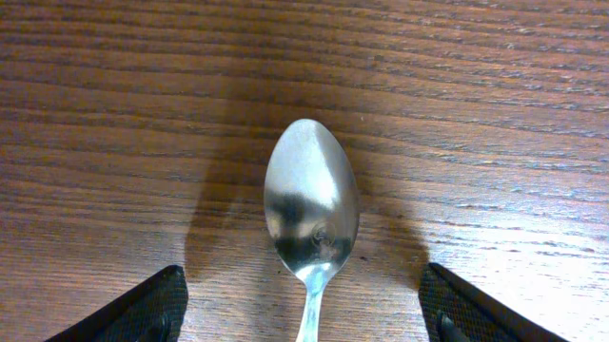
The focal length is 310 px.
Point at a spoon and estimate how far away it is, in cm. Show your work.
Position in the image: (311, 212)
Opposite edges: (269, 230), (357, 230)
Apparent size = 357 - 269 = 88 px
True size ~ 2.3 cm
Distance = focal length * true size / apparent size = 310 * 2.3 / 88 = 8.1 cm
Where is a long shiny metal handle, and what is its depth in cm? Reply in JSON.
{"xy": [309, 324], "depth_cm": 8.4}
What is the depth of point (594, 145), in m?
0.084
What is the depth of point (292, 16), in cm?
7.8
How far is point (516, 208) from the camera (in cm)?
9.0
